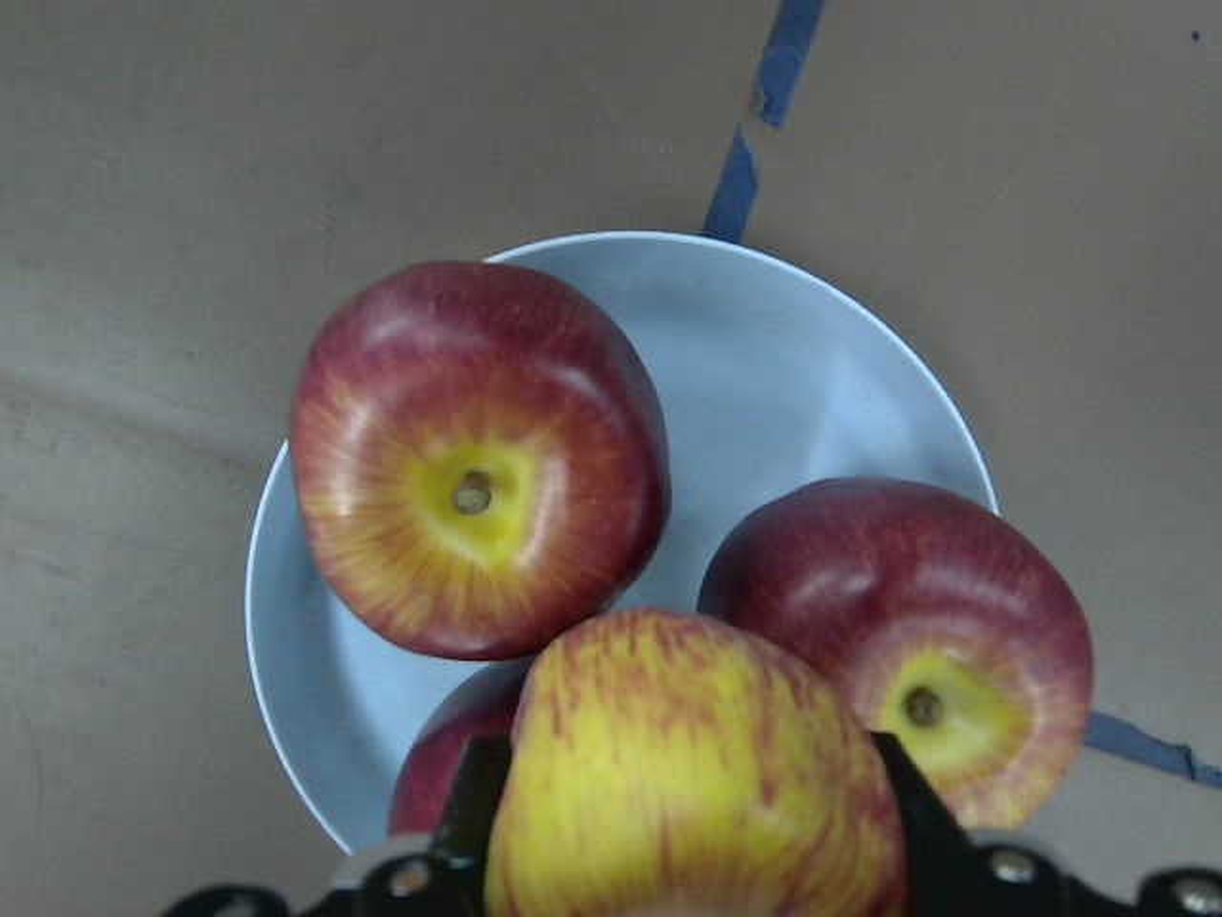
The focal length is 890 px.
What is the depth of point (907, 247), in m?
0.223
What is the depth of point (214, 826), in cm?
24.0
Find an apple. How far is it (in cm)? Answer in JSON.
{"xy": [478, 430], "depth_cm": 15.5}
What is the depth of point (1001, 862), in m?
0.108
